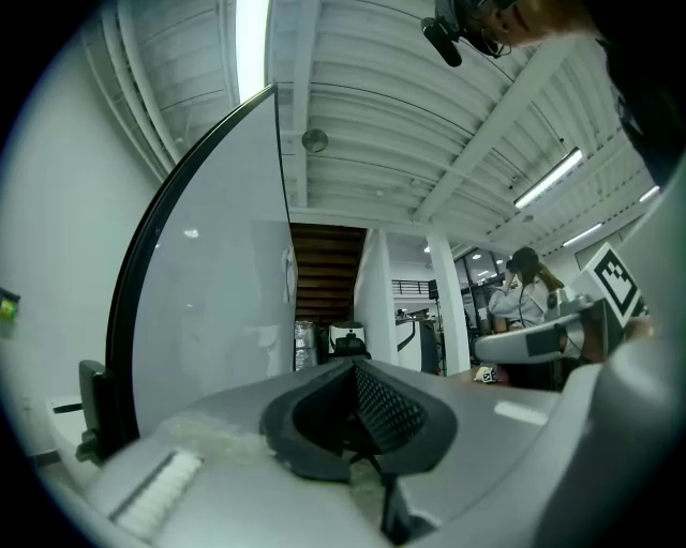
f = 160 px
board visible? -> yes
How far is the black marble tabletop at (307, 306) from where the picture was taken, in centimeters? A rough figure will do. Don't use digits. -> not in frame
